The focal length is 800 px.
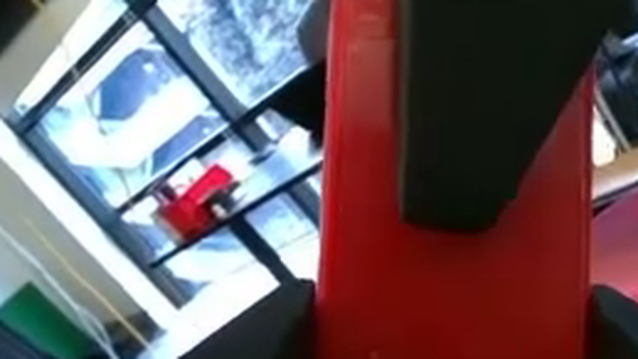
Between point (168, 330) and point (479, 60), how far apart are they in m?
5.20

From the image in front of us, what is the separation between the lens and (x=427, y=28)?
88 mm

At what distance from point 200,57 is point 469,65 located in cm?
446.4

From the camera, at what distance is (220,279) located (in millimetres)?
5045

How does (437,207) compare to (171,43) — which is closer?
(437,207)

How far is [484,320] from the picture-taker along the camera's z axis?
0.321 feet

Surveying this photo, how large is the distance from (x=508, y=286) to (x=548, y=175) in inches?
0.60

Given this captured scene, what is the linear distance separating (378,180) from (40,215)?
550.7 cm

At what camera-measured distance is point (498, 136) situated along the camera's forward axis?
92 millimetres

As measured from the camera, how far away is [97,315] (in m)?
5.31

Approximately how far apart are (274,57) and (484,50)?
13.881 ft

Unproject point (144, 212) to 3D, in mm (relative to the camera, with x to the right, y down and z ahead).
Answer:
(-1121, 214, 5226)

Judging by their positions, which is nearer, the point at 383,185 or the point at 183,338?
the point at 383,185

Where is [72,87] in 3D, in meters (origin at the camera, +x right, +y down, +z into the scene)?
(-1.477, -0.557, 4.894)

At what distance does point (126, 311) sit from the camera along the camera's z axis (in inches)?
209.86

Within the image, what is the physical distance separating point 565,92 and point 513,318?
2.9 cm

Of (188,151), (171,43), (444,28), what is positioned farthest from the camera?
(188,151)

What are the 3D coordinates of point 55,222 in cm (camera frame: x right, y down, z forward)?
(-171.3, 28.1, 531.1)

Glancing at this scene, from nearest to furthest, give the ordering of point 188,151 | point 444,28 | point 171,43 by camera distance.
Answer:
point 444,28, point 171,43, point 188,151

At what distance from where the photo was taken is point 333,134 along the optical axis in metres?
0.10

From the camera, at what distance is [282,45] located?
4.20 metres

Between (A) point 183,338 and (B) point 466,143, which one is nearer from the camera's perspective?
(B) point 466,143

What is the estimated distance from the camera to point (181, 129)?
4.74 m
